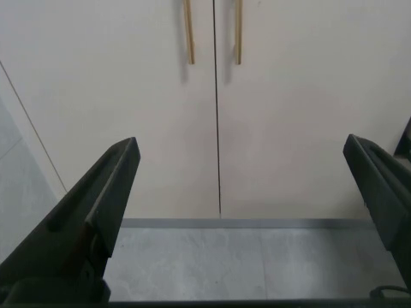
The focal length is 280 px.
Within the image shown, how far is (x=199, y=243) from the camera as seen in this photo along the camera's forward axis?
83.1cm

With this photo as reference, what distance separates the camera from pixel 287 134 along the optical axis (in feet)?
1.937

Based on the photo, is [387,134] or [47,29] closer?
[47,29]

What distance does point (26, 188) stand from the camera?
25.36 inches

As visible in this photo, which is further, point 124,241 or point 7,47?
point 124,241

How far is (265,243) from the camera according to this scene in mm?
814

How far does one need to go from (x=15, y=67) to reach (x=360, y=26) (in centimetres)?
62.1

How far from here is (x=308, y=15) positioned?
1.462 ft

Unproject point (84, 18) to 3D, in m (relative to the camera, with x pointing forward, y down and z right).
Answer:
(0.476, -0.226, -0.201)

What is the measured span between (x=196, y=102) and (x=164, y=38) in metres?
0.131

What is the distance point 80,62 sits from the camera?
52.5cm

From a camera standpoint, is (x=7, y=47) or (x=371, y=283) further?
(x=371, y=283)

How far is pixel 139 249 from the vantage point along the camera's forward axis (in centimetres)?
83.2

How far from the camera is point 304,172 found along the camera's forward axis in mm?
654

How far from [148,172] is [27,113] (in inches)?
10.93

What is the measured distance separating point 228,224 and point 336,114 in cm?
46.6

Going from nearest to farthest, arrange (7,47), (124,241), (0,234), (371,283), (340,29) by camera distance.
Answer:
(340,29), (7,47), (0,234), (371,283), (124,241)

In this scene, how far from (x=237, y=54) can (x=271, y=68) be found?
0.074 metres

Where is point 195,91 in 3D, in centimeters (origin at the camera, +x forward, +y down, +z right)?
(54.4, -12.2, -1.9)

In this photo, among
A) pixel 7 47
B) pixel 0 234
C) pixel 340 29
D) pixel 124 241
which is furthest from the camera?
pixel 124 241

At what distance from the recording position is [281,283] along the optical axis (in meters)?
0.725

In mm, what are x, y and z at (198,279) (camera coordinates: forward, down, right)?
(750, 338, -20)

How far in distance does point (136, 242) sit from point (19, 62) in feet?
1.816
